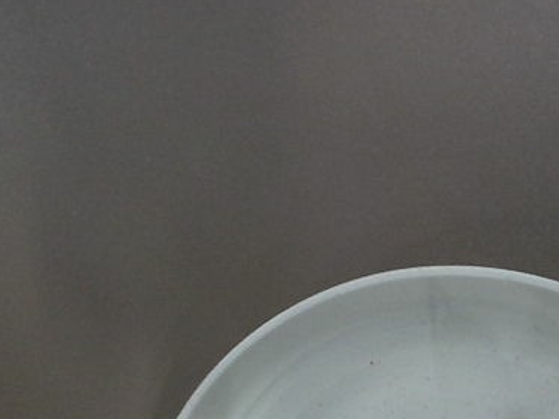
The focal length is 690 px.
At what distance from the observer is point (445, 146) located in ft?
0.748

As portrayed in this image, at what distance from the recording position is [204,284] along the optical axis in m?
0.247

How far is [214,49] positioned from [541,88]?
0.382 ft

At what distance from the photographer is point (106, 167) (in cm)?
26.3

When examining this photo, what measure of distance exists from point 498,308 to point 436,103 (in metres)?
0.072

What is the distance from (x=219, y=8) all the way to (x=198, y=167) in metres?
0.059

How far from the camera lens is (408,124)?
232 millimetres

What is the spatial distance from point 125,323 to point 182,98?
84 millimetres

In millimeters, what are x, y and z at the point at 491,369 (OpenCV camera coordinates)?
(67, 50, 211)

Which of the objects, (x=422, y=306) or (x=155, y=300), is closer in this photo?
(x=422, y=306)

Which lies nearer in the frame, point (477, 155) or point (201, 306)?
point (477, 155)

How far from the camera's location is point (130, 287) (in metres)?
0.255

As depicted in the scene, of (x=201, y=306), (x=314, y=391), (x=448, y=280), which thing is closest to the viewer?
(x=448, y=280)

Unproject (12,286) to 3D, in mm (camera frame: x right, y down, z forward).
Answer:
(-100, 29, 269)

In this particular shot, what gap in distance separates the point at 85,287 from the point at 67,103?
0.071 metres

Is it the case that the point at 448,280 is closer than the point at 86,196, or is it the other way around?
the point at 448,280

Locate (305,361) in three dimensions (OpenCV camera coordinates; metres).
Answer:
(0.008, 0.049, 0.220)

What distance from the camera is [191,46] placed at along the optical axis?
0.258 m

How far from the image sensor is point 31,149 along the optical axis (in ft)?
0.894

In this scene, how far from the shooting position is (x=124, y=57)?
0.265 m

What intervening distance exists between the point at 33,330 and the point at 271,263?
95 mm

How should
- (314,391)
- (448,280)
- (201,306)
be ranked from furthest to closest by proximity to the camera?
1. (201,306)
2. (314,391)
3. (448,280)

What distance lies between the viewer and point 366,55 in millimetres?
239
